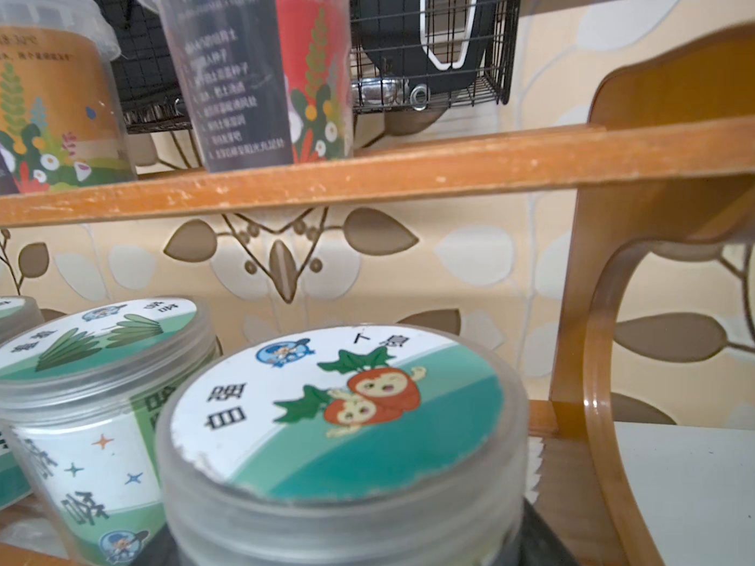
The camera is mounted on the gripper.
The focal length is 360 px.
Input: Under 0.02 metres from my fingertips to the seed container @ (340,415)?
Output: No
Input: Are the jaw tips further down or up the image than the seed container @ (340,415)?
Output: Down
